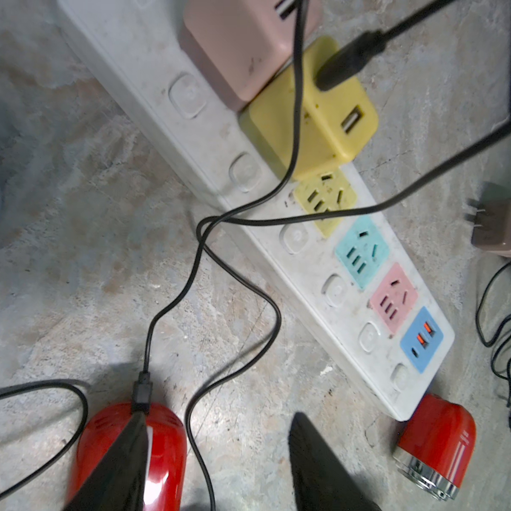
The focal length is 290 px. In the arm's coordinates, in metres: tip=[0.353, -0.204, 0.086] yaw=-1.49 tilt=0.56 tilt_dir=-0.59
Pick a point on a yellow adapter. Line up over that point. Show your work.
Yellow adapter: pixel (338, 126)
Spot straight below the gripper: (171, 348)
Offset right in the picture ≈ 0.048 m
Offset up in the picture ≈ 0.096 m
Picture right, in the arm's axes = (cos(yaw), sin(yaw)) = (cos(-1.49), sin(-1.49)) = (0.081, -0.997)
Picture up, in the arm's axes = (-sin(yaw), cos(yaw)) = (0.997, 0.081)
Move = offset right × picture right + offset up × picture up = 0.048 × (0.081, -0.997) + 0.096 × (0.997, 0.081) = (0.100, -0.040) m
New position = tip + move = (0.353, -0.204) + (0.100, -0.040) = (0.453, -0.244) m
Length of the move = √(0.100² + (-0.040)²) = 0.108 m
Lined up already (within 0.02 m)? 0.108 ≥ 0.02, so no
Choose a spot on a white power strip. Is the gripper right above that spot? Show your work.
White power strip: pixel (119, 34)
Spot straight below the gripper: (171, 348)
Offset right in the picture ≈ -0.027 m
Offset up in the picture ≈ 0.138 m
Picture right, in the arm's axes = (cos(yaw), sin(yaw)) = (cos(-1.49), sin(-1.49)) = (0.081, -0.997)
Picture up, in the arm's axes = (-sin(yaw), cos(yaw)) = (0.997, 0.081)
Move = offset right × picture right + offset up × picture up = -0.027 × (0.081, -0.997) + 0.138 × (0.997, 0.081) = (0.135, 0.038) m
New position = tip + move = (0.353, -0.204) + (0.135, 0.038) = (0.488, -0.166) m
Length of the move = √(0.135² + 0.038²) = 0.140 m
Lined up (within 0.02 m)? 0.140 ≥ 0.02, so no
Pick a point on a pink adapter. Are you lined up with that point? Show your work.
Pink adapter: pixel (236, 34)
Spot straight below the gripper: (171, 348)
Offset right in the picture ≈ 0.010 m
Offset up in the picture ≈ 0.125 m
Picture right, in the arm's axes = (cos(yaw), sin(yaw)) = (cos(-1.49), sin(-1.49)) = (0.081, -0.997)
Picture up, in the arm's axes = (-sin(yaw), cos(yaw)) = (0.997, 0.081)
Move = offset right × picture right + offset up × picture up = 0.010 × (0.081, -0.997) + 0.125 × (0.997, 0.081) = (0.125, 0.000) m
New position = tip + move = (0.353, -0.204) + (0.125, 0.000) = (0.478, -0.204) m
Length of the move = √(0.125² + 0.000²) = 0.125 m
Lined up (within 0.02 m)? 0.125 ≥ 0.02, so no
